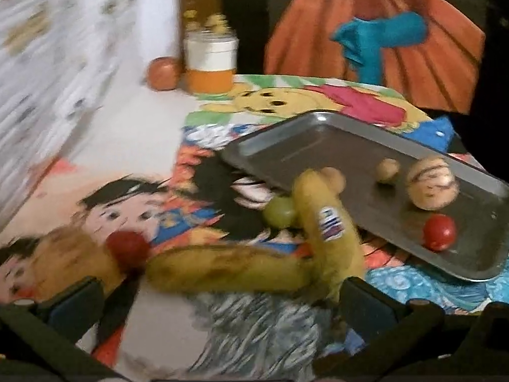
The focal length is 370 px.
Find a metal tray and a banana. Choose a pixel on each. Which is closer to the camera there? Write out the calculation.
Metal tray: at (313, 140), depth ≈ 44.3 cm
Banana: at (330, 230), depth ≈ 24.2 cm
Compare the depths: 24.2 < 44.3
Answer: banana
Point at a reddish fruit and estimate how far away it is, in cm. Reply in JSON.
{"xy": [441, 228], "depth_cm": 25.6}
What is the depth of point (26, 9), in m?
0.24
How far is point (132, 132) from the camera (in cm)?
46.8
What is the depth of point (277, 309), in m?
0.22
